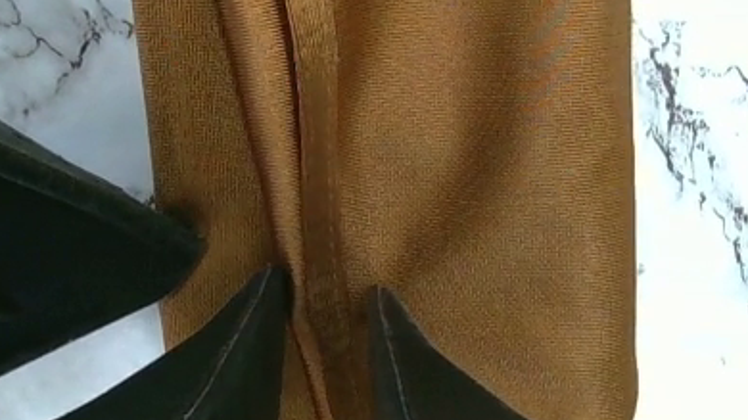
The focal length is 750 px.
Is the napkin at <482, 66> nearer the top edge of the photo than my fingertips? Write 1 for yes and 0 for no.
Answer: 1
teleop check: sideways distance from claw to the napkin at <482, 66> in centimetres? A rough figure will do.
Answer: right 3 cm
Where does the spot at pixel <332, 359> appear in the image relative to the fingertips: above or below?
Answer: below
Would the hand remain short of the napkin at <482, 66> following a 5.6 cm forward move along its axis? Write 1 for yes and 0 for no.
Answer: 0
